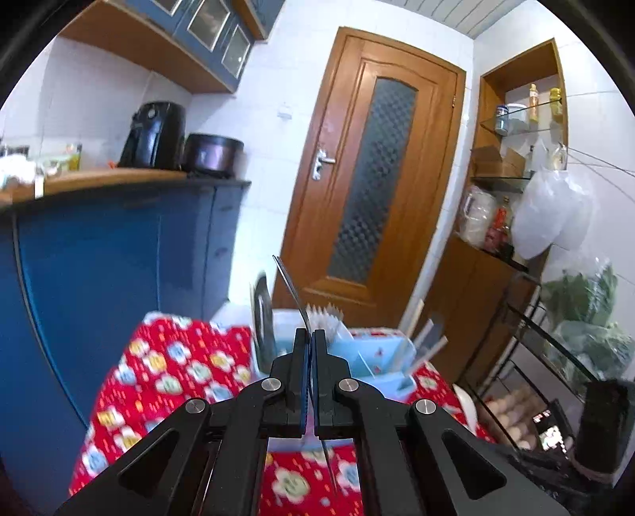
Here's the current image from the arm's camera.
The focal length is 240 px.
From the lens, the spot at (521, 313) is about 35.3 centimeters away.
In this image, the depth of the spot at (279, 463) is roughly 20.7 centimeters.
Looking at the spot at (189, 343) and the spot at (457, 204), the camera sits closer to the spot at (189, 343).
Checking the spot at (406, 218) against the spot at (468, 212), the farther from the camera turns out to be the spot at (406, 218).
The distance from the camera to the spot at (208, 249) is 105.4 centimeters.
